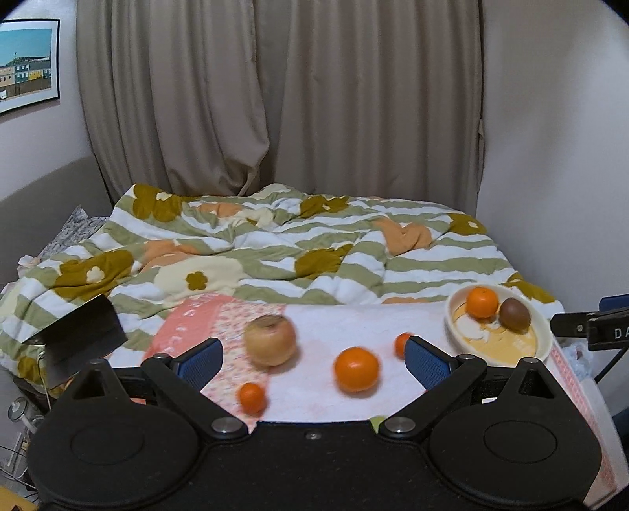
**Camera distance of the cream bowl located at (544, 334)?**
37.2 centimeters

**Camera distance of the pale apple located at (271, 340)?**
36.2 centimeters

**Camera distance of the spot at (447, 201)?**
154.8 centimeters

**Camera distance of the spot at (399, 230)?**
105.5 centimeters

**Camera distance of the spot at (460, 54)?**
104.0 centimeters

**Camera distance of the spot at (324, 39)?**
108.2 centimeters

